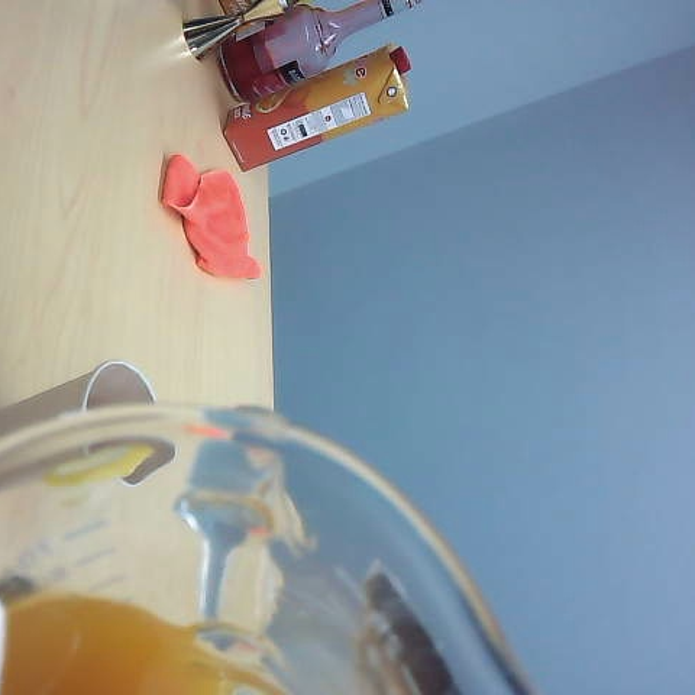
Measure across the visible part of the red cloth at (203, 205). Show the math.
Physical size ≈ 12.5 cm
Edge pixels: (192, 163), (222, 275)
Apparent size = sqrt((222 - 192)^2 + (275 - 163)^2) = 116 px
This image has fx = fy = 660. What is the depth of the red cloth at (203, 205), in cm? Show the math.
Depth = focal length * physical size / apparent size = 660 * 12.5 / 116 = 71.1 cm
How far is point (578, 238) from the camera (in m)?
1.864
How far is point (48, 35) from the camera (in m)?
0.551
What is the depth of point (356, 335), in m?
2.054
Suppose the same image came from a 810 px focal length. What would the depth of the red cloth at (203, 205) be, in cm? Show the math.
Depth = focal length * physical size / apparent size = 810 * 12.5 / 116 = 87.3 cm
